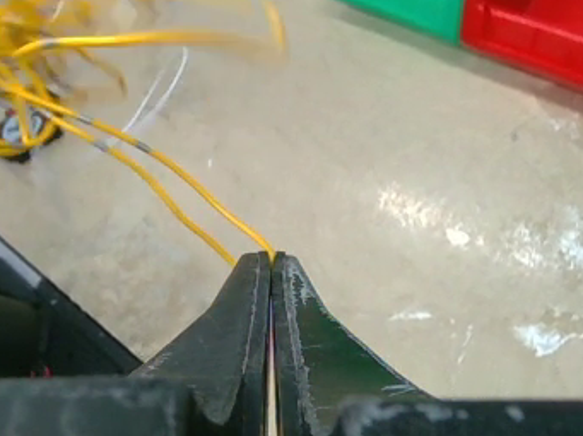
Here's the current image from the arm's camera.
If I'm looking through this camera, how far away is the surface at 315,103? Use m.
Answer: Roughly 0.465 m.
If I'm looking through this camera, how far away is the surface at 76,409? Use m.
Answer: Roughly 0.033 m.
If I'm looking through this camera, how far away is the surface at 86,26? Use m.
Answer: Roughly 0.630 m.
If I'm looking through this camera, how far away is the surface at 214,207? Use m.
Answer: Roughly 0.476 m.
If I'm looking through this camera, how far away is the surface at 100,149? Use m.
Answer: Roughly 0.560 m.
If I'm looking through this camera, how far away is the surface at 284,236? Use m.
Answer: Roughly 0.442 m.
